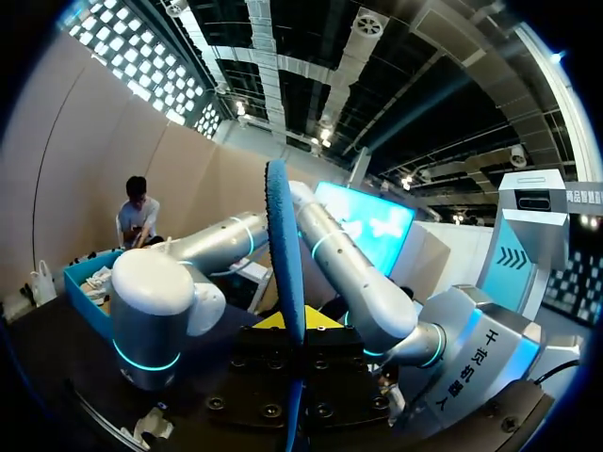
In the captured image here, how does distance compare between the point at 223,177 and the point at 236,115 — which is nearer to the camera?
the point at 223,177

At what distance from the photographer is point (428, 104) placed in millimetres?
2671

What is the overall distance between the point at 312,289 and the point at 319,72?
3.898 meters

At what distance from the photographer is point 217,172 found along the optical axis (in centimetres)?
246.1

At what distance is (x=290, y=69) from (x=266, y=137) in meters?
4.095

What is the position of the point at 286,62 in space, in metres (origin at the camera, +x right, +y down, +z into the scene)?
(-0.262, -3.402, 2.964)

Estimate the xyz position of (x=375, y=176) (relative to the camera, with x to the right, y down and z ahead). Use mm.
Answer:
(2977, -2127, 7258)

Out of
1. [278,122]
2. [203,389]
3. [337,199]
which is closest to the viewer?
[203,389]

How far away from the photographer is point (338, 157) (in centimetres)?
723.2

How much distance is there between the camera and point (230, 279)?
181.8 centimetres

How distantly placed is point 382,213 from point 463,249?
188.6cm

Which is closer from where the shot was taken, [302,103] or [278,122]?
[302,103]

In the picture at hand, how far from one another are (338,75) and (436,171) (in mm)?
4174

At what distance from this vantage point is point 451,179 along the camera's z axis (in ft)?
15.494

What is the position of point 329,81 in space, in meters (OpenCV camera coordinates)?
(0.603, -3.052, 3.211)

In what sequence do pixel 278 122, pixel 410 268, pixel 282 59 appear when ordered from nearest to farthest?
pixel 410 268
pixel 282 59
pixel 278 122

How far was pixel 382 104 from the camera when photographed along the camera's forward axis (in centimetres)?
389.1

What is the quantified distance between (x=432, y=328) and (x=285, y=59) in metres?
4.463

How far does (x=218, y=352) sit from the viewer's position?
2.071ft

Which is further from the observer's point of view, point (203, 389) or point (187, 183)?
point (187, 183)

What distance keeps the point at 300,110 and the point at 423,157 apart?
13.323 feet

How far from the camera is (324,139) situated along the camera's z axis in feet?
21.578

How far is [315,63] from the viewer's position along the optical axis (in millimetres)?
2820
